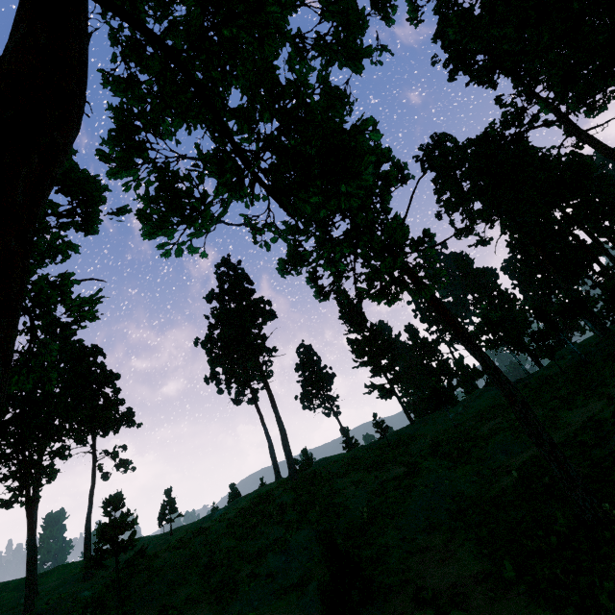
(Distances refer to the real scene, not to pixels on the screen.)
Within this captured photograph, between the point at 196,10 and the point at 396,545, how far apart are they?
19633mm

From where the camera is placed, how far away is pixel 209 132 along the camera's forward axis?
16.3 feet

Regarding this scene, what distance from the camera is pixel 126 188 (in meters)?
3.92

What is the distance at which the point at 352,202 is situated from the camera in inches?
160

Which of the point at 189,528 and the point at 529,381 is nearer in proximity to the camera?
the point at 529,381

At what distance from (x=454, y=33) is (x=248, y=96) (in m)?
28.3

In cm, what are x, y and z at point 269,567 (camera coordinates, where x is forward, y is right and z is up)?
(1586, -196, -1341)

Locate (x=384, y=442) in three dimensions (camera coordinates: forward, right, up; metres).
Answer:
(35.66, 8.97, -15.66)

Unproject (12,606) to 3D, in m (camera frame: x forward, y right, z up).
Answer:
(34.75, -33.39, -33.83)

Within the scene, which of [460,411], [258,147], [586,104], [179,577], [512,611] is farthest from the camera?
[460,411]

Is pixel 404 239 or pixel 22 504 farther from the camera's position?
pixel 22 504

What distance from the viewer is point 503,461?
58.3ft

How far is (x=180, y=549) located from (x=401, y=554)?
763 inches

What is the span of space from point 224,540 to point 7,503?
21209 mm

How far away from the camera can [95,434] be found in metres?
32.2

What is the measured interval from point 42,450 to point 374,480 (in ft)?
121

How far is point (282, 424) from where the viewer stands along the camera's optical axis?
3384 cm

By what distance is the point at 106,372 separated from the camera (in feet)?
121

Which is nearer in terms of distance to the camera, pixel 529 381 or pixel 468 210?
pixel 529 381

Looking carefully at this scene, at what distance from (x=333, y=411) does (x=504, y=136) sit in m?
44.4

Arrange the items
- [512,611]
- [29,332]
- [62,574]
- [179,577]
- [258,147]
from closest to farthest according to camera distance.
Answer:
[258,147] → [29,332] → [512,611] → [179,577] → [62,574]

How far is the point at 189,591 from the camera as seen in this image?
18438 millimetres

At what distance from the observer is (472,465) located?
18266 millimetres
